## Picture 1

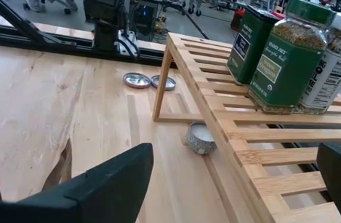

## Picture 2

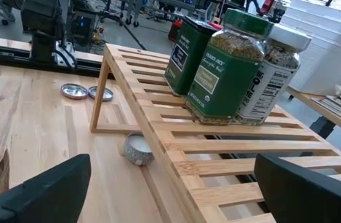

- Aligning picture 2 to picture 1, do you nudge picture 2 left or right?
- Right.
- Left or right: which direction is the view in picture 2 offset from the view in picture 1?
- Right.
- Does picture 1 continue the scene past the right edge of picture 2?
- No.
